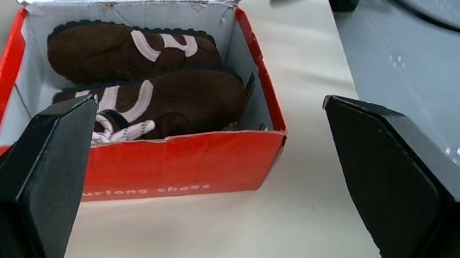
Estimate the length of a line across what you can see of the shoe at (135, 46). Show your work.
True span: about 14.7 cm
Endpoints: (48, 56), (212, 38)
Span in the image = sqrt((212 - 48)^2 + (56 - 38)^2) = 165 px
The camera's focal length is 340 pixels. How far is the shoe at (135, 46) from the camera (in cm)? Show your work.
Distance = focal length * true span / span in the image = 340 * 14.7 / 165 = 30.3 cm
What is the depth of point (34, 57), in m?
0.302
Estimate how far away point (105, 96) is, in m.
0.266
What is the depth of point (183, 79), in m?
0.277
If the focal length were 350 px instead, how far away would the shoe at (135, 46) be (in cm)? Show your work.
Distance = focal length * true span / span in the image = 350 * 14.7 / 165 = 31.2 cm
